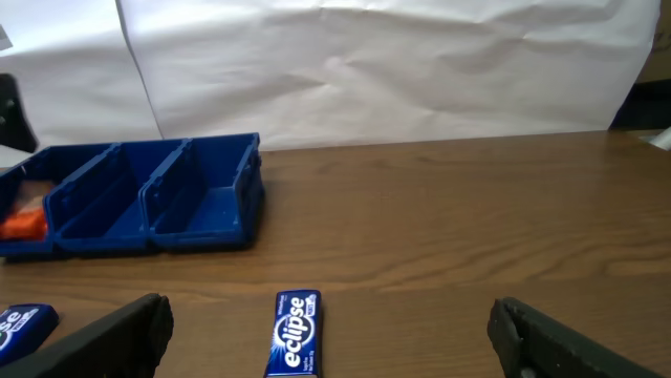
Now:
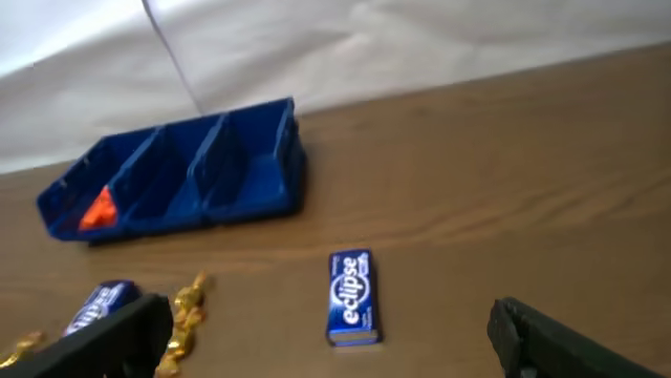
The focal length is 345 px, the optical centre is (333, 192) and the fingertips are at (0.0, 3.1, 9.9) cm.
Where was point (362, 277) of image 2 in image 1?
[308, 319]
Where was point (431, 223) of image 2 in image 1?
[380, 270]
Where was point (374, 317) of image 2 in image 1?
[316, 362]
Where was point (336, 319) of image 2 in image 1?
[276, 361]
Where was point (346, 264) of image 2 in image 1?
[293, 304]
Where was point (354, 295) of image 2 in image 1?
[298, 337]
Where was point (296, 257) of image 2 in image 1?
[242, 293]
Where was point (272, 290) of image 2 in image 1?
[211, 326]
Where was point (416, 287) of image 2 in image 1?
[361, 333]
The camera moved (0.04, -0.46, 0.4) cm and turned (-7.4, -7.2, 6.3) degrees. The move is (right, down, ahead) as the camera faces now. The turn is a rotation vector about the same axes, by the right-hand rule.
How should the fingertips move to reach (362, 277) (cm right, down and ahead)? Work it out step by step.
Match in image 1: (308, 319)
Lens distortion: small
With the camera's turn undone = (308, 319) rotated by (7.4, 7.2, -6.3) degrees = (363, 270)
Parallax in y = 270 - 277 = -7 px, too small to triangulate
Estimated depth: about 27.6 cm
Right of the camera = (x - centre x) * depth / focal length = (362 - 333) * 27.6 / 345 = 2.3 cm
Down from the camera = (y - centre y) * depth / focal length = (277 - 192) * 27.6 / 345 = 6.8 cm
From the fingertips = (right, down, depth) - fingertips = (2.3, 6.8, 27.6) - (0.0, 3.1, 9.9) = (2.3, 3.7, 17.7) cm
Between the fingers? no
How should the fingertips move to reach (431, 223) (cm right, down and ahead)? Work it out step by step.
Match in image 1: (380, 270)
Lens distortion: small
With the camera's turn undone = (380, 270) rotated by (7.4, 7.2, -6.3) degrees = (430, 218)
Parallax in y = 218 - 223 = -5 px, too small to triangulate
Estimated depth: about 33.6 cm
Right of the camera = (x - centre x) * depth / focal length = (431 - 333) * 33.6 / 345 = 9.5 cm
Down from the camera = (y - centre y) * depth / focal length = (223 - 192) * 33.6 / 345 = 3.0 cm
From the fingertips = (right, down, depth) - fingertips = (9.5, 3.0, 33.6) - (0.0, 3.1, 9.9) = (9.5, -0.1, 23.7) cm
Between the fingers? no
